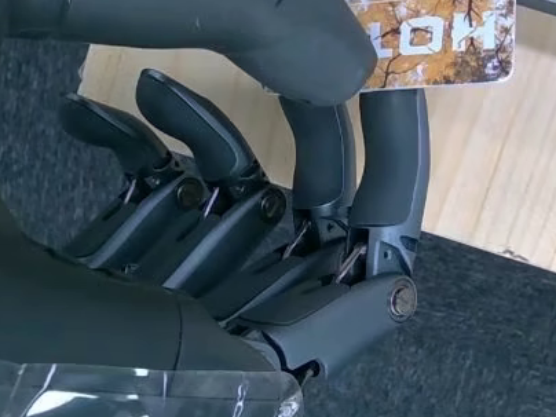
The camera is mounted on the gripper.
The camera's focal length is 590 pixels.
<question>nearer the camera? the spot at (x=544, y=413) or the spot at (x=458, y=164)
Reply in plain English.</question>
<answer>Of the spot at (x=458, y=164) and the spot at (x=544, y=413), the one nearer the lens is the spot at (x=458, y=164).</answer>
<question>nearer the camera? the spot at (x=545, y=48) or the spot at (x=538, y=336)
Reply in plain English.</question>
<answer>Of the spot at (x=538, y=336) and the spot at (x=545, y=48), the one nearer the lens is the spot at (x=545, y=48).</answer>
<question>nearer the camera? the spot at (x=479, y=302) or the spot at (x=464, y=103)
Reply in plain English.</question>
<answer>Of the spot at (x=464, y=103) and the spot at (x=479, y=302), the one nearer the lens is the spot at (x=464, y=103).</answer>
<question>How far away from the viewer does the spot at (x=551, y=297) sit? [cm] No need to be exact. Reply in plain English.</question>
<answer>The spot at (x=551, y=297) lies at roughly 83cm from the camera.</answer>
